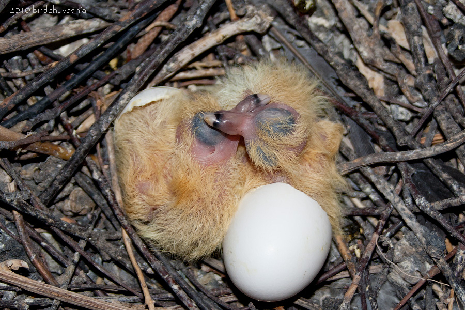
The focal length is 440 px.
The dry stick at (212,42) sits 0.145 meters from the camera.
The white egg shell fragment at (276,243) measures 0.030 meters across.
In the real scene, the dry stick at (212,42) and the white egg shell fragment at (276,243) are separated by 0.070 meters, point to point.
